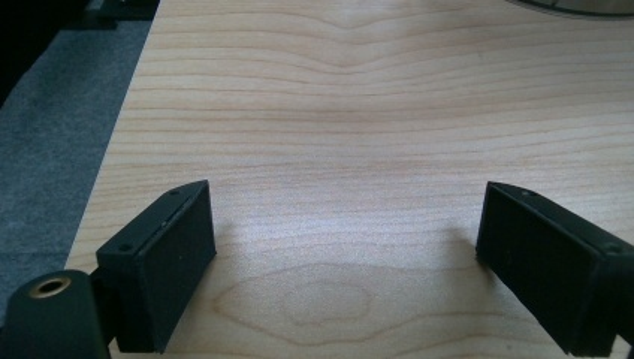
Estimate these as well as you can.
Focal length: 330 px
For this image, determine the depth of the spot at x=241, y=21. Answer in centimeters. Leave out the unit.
15.4
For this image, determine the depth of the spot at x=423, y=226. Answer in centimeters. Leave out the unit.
10.6
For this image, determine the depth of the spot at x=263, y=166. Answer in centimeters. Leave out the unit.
11.7
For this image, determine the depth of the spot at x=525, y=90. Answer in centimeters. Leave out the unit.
13.4
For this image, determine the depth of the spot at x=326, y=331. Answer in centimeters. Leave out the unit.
9.1
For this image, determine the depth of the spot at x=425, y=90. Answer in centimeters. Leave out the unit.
13.4
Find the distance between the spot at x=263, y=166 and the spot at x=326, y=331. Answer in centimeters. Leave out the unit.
5.8
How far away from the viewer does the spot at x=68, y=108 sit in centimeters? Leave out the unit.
98.3
